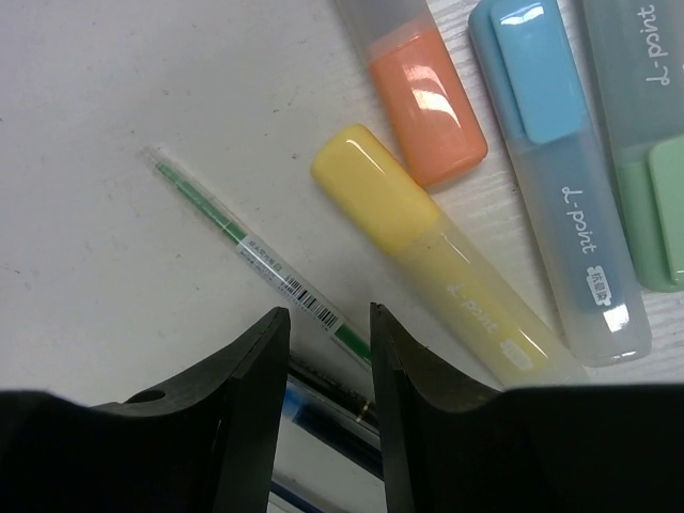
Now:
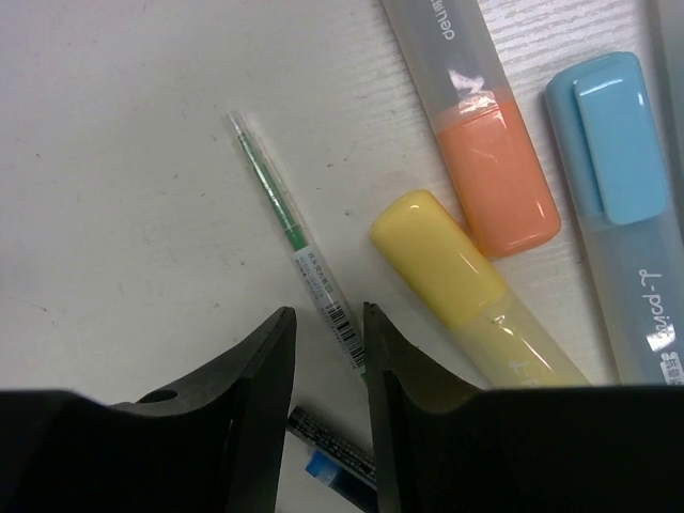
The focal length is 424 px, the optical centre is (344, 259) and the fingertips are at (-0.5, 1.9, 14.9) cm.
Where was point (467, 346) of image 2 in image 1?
[406, 273]
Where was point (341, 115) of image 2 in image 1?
[283, 61]
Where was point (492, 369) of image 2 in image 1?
[431, 293]
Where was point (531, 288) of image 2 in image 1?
[470, 217]
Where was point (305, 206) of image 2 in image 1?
[255, 155]
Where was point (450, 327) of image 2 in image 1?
[388, 255]
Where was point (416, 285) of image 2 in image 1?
[355, 217]
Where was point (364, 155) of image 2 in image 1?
[307, 98]
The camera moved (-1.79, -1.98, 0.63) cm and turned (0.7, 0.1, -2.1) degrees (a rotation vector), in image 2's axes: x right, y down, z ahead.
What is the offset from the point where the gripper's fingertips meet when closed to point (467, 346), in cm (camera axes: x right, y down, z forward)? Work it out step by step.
Match in image 1: (406, 273)
Lens distortion: small
Corrected for the turn = (406, 273) rotated by (-0.7, -0.1, 2.1) degrees = (405, 280)
Parallax in y = 280 − 346 = -66 px
Pixels from centre = 280 − 259 = 21 px
Depth = (focal length × move down − pixels from centre × move ahead) ÷ parallax = (424 × (-1.98) − 21 × 0.63) ÷ (-66) = (-839.52 − 13.23) ÷ (-66) = -852.75 ÷ (-66) = 12.9 cm
Right of the camera = (x − centre x) × depth ÷ focal length = (467 − 344) × 12.9 ÷ 424 = 3.7 cm
Down from the camera = (y − centre y) × depth ÷ focal length = (346 − 259) × 12.9 ÷ 424 = 2.6 cm
Offset = (right, down, depth) − fingertips = (3.7, 2.6, 12.9) − (-0.5, 1.9, 14.9) = (4.2, 0.7, -2.0) cm
Between the fingers? maybe
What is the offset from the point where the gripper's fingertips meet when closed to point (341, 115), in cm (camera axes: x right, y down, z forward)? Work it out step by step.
Match in image 1: (283, 61)
Lens distortion: small
Corrected for the turn = (283, 61) rotated by (-0.7, -0.1, 2.1) degrees = (290, 65)
Parallax in x = 290 − 341 = -51 px
Pixels from centre = 290 − 344 = -54 px
Depth = (focal length × move right − pixels from centre × move ahead) ÷ parallax = (424 × (-1.79) − (-54) × 0.63) ÷ (-51) = (-758.96 − (-34.02)) ÷ (-51) = -724.94 ÷ (-51) = 14.2 cm
Right of the camera = (x − centre x) × depth ÷ focal length = (341 − 344) × 14.2 ÷ 424 = -0.1 cm
Down from the camera = (y − centre y) × depth ÷ focal length = (115 − 259) × 14.2 ÷ 424 = -4.8 cm
Offset = (right, down, depth) − fingertips = (-0.1, -4.8, 14.2) − (-0.5, 1.9, 14.9) = (0.4, -6.7, -0.7) cm
Between the fingers? no
